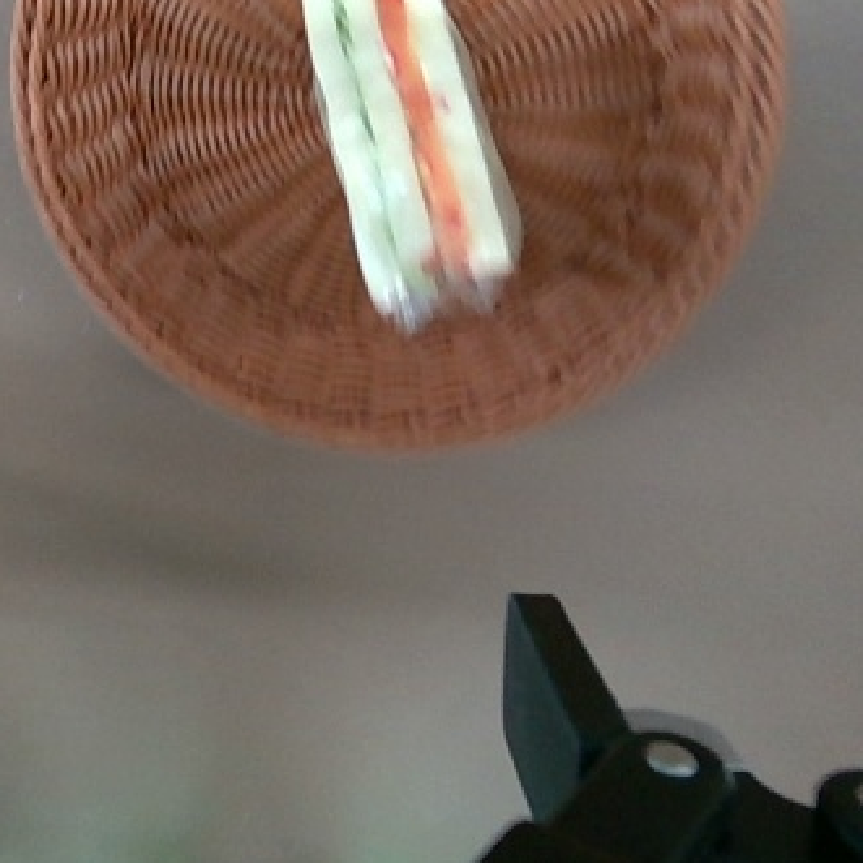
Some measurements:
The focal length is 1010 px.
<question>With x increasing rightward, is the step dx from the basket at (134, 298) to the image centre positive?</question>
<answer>yes</answer>
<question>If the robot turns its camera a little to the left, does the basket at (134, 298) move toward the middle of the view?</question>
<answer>yes</answer>
